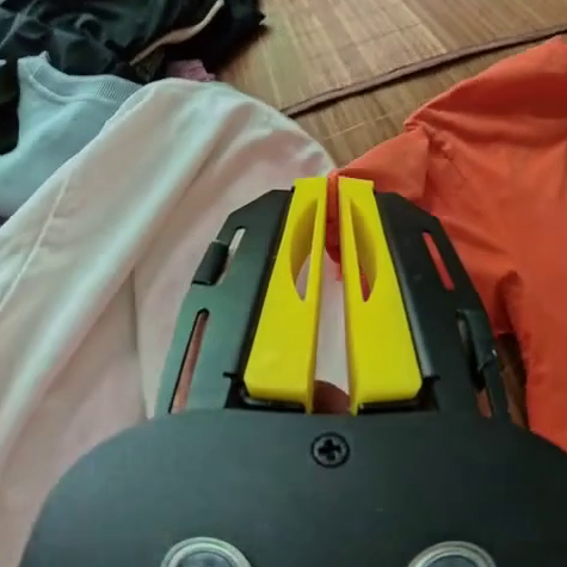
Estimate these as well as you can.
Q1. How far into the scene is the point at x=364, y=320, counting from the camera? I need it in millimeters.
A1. approx. 78 millimeters

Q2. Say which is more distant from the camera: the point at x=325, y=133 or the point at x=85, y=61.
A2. the point at x=325, y=133

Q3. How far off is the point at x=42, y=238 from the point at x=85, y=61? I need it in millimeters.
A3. approx. 227 millimeters

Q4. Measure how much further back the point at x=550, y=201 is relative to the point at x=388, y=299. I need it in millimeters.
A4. approx. 199 millimeters

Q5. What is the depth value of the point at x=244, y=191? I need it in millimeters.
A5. approx. 274 millimeters

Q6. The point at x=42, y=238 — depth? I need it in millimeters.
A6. approx. 184 millimeters

